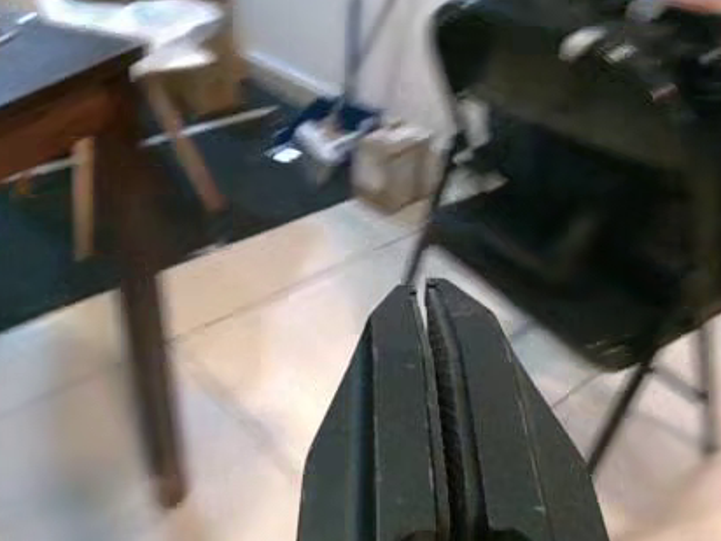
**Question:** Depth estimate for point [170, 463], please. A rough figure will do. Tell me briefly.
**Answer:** Maybe 1002 mm.

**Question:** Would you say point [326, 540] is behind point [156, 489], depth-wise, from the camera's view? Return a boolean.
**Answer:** False

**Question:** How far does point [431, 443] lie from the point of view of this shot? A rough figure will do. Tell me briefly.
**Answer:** It's roughly 77 mm from the lens.

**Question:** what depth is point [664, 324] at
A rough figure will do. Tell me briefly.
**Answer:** Estimated at 844 mm.

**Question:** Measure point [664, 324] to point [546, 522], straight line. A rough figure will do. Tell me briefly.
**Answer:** Straight line: 845 mm.

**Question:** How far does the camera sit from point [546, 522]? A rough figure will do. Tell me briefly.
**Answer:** Point [546, 522] sits about 71 mm away.

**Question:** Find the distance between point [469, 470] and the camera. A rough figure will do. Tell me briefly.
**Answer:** Close to 74 mm.

